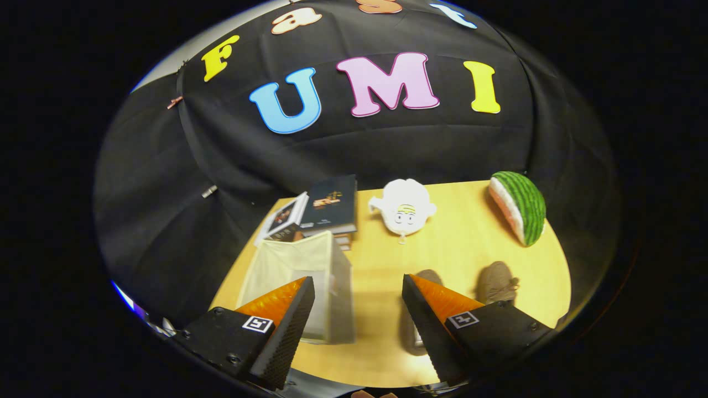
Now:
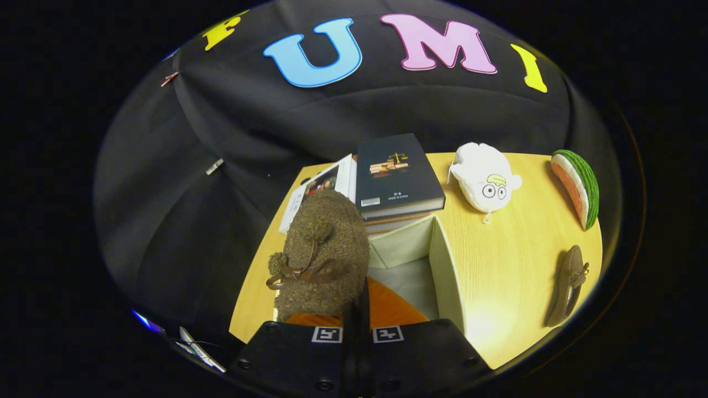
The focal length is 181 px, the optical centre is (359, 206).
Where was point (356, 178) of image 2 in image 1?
[304, 209]
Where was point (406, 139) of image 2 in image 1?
[348, 179]
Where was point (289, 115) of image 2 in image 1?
[268, 155]
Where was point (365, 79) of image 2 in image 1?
[323, 127]
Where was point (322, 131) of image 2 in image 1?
[292, 170]
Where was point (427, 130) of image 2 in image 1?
[375, 169]
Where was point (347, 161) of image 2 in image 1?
[302, 196]
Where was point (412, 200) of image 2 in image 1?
[332, 225]
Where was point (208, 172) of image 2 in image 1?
[204, 195]
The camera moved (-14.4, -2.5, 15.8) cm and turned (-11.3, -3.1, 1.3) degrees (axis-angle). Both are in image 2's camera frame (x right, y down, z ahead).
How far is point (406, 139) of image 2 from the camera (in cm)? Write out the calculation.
In image 1: (348, 179)
Lens distortion: too large to triangulate
Estimated depth: about 47.4 cm
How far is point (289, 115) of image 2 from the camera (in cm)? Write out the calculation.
In image 1: (268, 155)
Lens distortion: too large to triangulate
Estimated depth: about 56.9 cm
